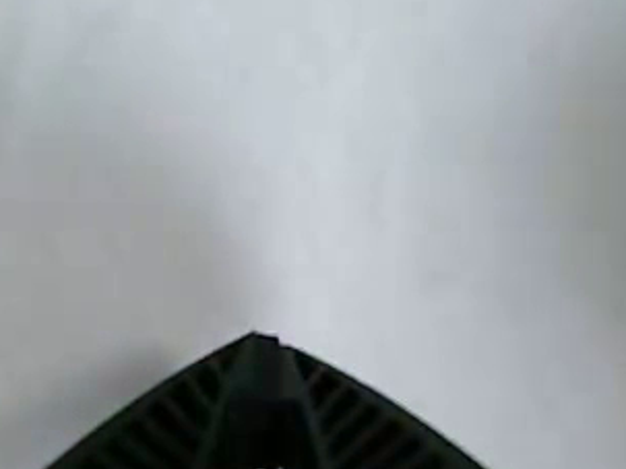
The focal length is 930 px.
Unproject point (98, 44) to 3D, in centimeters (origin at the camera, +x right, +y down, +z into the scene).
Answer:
(-3.2, -2.9, 14.1)

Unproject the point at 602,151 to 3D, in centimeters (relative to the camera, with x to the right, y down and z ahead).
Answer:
(4.4, -1.3, 14.3)

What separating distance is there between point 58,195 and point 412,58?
2.26 inches

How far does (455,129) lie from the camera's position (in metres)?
0.14

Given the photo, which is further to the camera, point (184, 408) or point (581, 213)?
point (581, 213)

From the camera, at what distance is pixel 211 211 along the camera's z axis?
14.2 centimetres

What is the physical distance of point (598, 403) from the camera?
144mm

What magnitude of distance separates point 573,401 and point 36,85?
9.5 centimetres

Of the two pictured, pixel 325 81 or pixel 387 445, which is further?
pixel 325 81

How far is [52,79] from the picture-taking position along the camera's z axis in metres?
0.14

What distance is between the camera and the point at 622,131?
0.468 ft

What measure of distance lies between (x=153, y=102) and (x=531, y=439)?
0.08m

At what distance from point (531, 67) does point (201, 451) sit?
0.255ft

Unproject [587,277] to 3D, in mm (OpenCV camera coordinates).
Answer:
(42, 7, 143)

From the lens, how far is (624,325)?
14.3 cm

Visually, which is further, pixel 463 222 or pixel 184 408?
pixel 463 222

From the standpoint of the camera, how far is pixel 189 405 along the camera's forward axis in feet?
0.38

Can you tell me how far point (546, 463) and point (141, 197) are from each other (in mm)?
74

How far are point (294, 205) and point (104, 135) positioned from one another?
3.1 cm

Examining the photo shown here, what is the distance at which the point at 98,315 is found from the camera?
0.467 ft

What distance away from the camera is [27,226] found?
142mm
